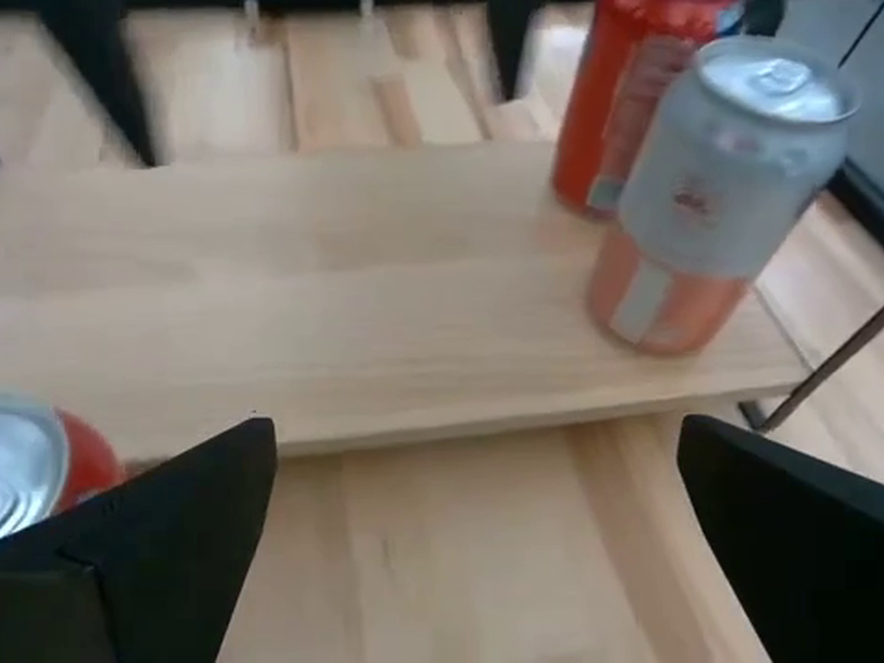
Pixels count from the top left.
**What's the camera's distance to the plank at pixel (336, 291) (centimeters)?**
I'd say 29.8 centimeters.

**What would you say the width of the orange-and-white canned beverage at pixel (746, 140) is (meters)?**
0.064 meters, roughly.

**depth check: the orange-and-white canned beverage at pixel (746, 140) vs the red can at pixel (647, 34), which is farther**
The red can is further.

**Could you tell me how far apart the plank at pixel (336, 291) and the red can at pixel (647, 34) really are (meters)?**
About 0.183 meters apart.

